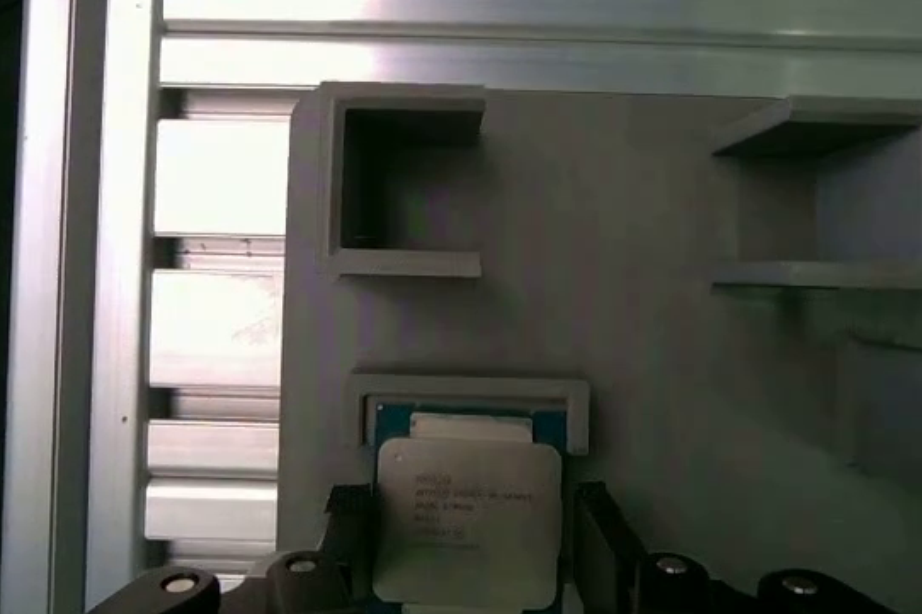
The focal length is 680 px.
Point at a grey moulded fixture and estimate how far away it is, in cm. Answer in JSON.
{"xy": [841, 182], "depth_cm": 16.0}
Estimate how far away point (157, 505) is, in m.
0.18
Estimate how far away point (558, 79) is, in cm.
18.0
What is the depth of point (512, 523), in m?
0.15
